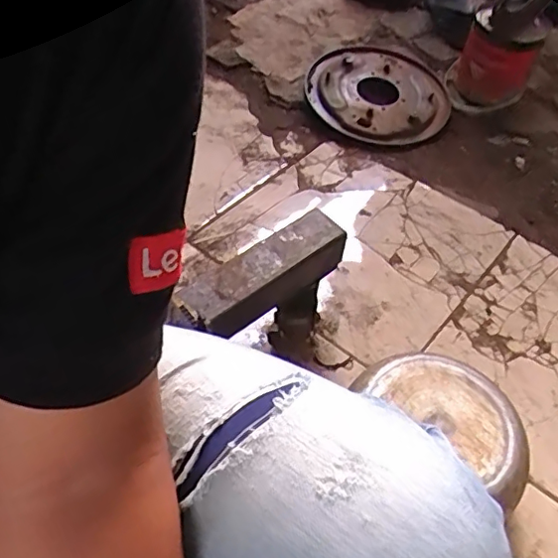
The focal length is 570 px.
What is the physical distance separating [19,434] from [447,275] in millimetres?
776

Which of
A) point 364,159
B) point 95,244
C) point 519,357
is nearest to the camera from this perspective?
point 95,244

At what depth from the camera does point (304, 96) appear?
1141mm

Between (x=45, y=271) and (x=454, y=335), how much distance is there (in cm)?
74.4

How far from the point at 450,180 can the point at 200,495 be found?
0.900 meters

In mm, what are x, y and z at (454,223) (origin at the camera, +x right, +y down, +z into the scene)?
(300, -94, 981)

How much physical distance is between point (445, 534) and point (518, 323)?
2.299 ft

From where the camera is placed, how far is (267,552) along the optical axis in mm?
254

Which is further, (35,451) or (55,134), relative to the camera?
(35,451)

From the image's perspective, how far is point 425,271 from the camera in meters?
0.930

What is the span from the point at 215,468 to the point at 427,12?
130.5 cm

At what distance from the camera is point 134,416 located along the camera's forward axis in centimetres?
26.9

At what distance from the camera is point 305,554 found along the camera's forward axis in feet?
0.803

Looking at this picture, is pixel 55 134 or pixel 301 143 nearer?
pixel 55 134

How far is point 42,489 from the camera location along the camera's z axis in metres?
0.252

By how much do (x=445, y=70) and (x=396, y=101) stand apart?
159 millimetres

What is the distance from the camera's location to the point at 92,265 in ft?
0.761

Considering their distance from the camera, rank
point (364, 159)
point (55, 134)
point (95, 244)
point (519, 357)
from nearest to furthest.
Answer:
1. point (55, 134)
2. point (95, 244)
3. point (519, 357)
4. point (364, 159)

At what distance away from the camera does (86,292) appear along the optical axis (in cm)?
23.6

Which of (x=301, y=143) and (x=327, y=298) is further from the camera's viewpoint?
(x=301, y=143)

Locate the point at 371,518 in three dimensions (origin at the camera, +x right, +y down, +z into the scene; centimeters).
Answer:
(3.9, 10.1, 24.2)

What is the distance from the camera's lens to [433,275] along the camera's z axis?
3.035 ft

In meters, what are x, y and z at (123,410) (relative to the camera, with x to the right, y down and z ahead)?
(-0.072, 0.061, 0.264)
